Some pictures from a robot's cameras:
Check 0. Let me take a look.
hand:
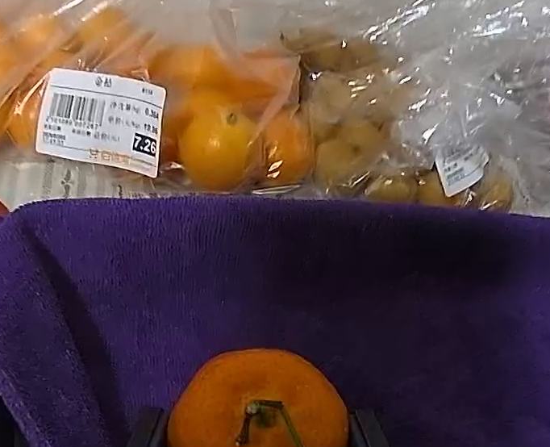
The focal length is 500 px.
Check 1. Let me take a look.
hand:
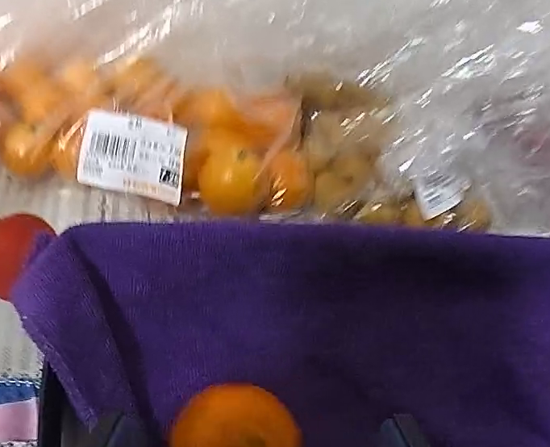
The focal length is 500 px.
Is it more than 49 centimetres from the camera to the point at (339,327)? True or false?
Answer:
False
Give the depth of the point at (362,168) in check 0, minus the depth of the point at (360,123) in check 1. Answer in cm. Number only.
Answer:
-4.2
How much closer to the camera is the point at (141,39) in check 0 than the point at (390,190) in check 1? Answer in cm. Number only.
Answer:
5.6
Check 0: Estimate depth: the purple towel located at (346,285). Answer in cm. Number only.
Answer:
17.8
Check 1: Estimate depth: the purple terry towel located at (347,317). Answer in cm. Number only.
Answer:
21.5
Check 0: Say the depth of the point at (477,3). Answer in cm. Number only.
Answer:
19.2
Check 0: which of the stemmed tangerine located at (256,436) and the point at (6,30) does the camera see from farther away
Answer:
point at (6,30)
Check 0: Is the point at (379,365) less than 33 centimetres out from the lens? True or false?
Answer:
True
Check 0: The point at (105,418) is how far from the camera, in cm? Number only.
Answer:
13.2
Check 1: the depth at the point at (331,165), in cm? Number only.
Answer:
25.4
